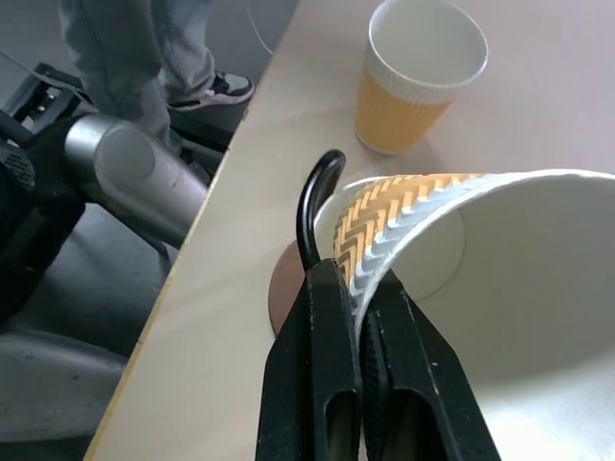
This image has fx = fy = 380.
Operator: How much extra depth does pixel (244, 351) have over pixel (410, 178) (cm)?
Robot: 13.8 cm
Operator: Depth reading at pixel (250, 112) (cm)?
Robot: 29.3 cm
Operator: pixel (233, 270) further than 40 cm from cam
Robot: nope
